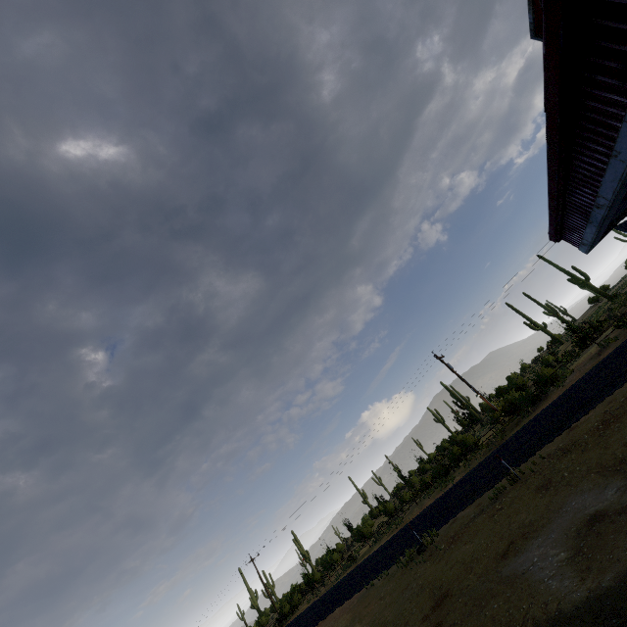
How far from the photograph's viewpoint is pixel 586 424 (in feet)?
39.7

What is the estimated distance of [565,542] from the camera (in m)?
7.35

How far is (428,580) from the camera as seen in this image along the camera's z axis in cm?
1213

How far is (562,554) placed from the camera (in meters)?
7.05

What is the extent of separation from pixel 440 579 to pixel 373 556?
17.5 meters

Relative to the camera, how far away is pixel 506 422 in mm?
25641

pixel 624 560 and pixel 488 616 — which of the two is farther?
pixel 488 616

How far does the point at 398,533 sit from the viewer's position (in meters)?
25.7

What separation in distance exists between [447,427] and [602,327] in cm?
3902

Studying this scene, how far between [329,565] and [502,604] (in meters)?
45.4

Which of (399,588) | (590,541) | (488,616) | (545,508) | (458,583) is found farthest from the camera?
(399,588)

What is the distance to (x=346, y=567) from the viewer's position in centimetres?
3278

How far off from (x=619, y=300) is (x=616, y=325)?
1916 centimetres

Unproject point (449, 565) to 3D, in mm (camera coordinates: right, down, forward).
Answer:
(5042, 9373, 11648)

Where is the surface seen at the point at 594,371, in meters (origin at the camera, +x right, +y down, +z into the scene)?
(16.12, 3.35, 18.00)

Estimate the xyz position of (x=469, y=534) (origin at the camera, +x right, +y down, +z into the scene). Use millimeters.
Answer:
(6207, 8776, 12453)

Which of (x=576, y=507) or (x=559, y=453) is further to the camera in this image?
(x=559, y=453)

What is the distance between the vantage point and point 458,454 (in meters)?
28.7

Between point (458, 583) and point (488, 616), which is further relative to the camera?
point (458, 583)

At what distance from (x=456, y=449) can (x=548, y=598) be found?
25.4 m

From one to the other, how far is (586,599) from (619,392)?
987cm

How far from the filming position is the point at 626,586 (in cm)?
513

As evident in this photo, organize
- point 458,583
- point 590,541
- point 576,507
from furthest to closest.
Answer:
point 458,583 → point 576,507 → point 590,541
